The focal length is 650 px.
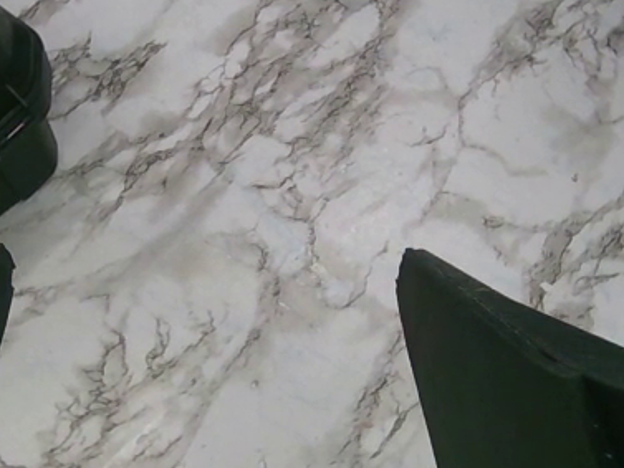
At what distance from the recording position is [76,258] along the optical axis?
402 millimetres

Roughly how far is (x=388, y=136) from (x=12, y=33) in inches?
10.04

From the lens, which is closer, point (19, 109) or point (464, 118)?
point (19, 109)

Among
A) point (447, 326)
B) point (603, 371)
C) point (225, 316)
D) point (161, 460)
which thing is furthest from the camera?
point (225, 316)

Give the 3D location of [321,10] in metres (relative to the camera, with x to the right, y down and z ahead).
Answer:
(0.007, -0.171, 0.489)

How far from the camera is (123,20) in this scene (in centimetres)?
46.9

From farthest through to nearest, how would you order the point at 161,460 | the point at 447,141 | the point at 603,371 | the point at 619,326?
the point at 447,141
the point at 619,326
the point at 161,460
the point at 603,371

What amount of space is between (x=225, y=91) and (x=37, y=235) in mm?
164

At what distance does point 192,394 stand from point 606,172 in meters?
0.31

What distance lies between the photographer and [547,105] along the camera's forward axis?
0.48 meters

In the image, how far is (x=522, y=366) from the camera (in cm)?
9.5

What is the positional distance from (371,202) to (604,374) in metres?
0.35

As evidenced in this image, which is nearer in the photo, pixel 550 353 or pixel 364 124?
pixel 550 353

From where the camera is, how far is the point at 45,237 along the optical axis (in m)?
0.40

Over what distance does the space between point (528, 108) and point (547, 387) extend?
42.2 centimetres

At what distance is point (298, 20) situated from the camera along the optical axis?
19.06 inches

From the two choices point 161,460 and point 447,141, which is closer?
point 161,460

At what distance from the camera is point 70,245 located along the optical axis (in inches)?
15.91

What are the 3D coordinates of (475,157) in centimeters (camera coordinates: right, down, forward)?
(11.1, -5.3, 45.8)

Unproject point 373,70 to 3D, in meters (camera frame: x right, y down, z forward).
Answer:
(0.044, -0.120, 0.475)

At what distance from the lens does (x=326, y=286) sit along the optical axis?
1.359ft

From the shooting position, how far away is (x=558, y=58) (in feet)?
1.62

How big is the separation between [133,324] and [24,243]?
0.298 feet
